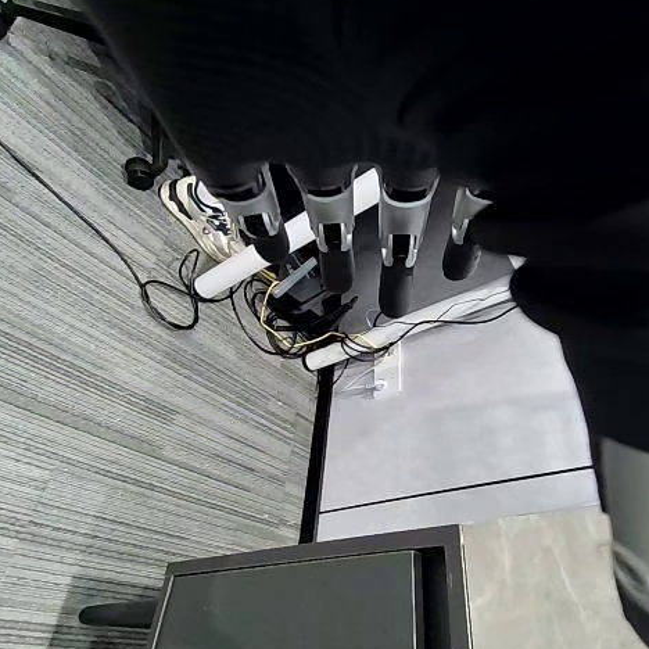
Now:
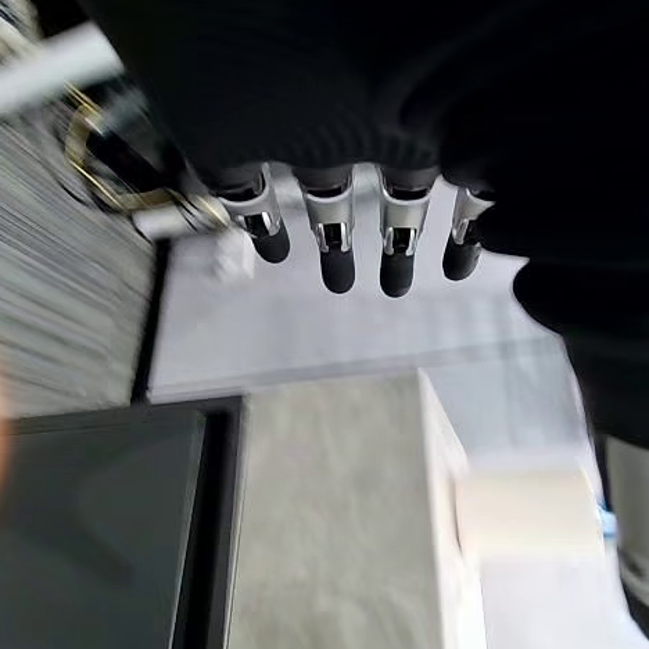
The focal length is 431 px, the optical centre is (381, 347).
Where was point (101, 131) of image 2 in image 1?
[279, 293]
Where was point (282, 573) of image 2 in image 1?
out of view
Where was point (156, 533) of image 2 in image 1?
out of view
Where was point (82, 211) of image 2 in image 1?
[267, 358]
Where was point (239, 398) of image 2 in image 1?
[452, 532]
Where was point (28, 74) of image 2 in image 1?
[232, 265]
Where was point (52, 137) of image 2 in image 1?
[244, 303]
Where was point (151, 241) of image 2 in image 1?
[316, 374]
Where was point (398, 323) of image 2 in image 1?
[567, 428]
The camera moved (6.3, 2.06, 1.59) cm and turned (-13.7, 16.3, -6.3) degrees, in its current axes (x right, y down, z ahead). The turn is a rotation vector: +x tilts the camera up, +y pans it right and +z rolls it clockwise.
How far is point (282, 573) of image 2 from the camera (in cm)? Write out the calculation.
Same point in image 1: out of view, so can't triangulate
Estimated depth: about 32.0 cm
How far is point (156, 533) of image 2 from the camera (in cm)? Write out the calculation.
Same point in image 1: out of view, so can't triangulate
Estimated depth: about 35.3 cm
